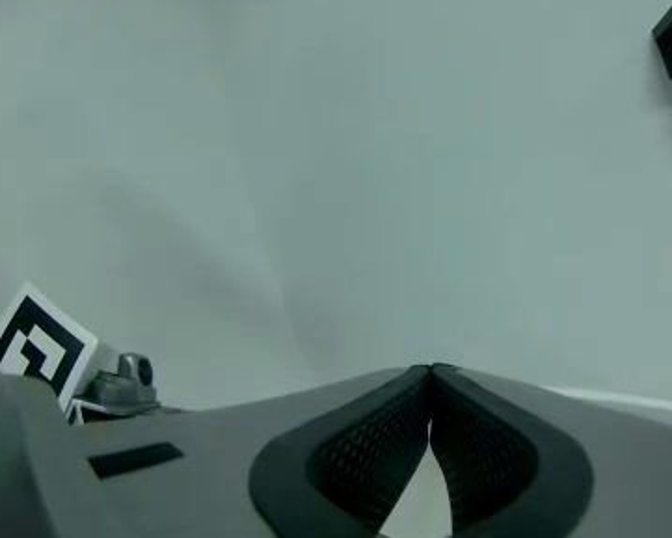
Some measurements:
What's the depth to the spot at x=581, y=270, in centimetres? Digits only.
37.6
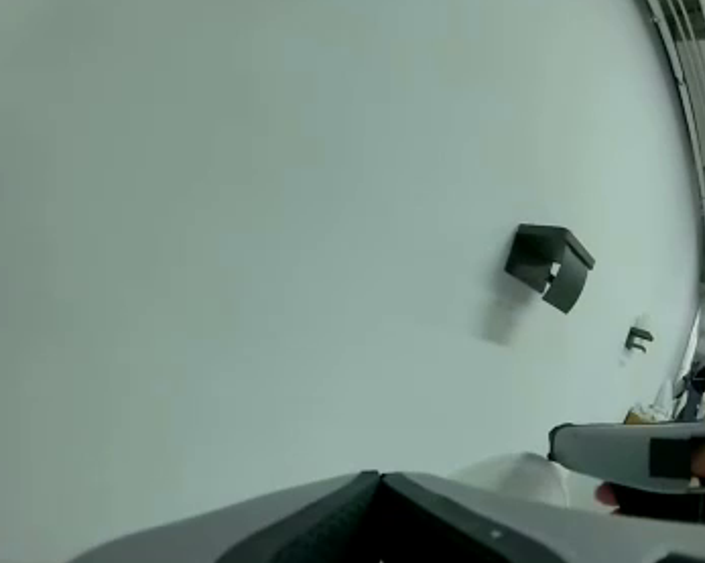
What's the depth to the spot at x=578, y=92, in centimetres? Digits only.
59.9
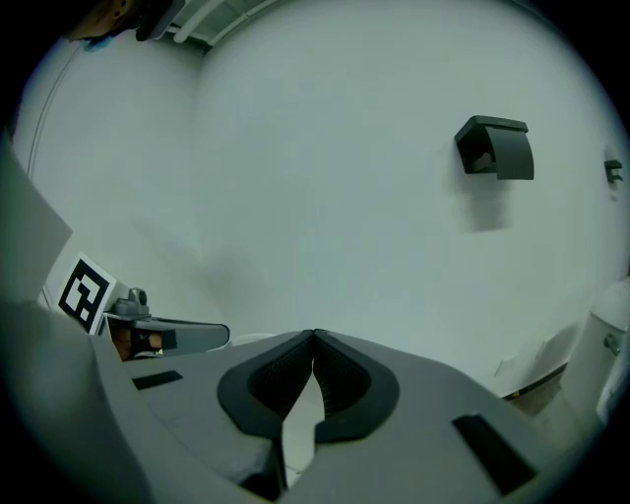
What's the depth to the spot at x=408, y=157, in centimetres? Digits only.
28.2
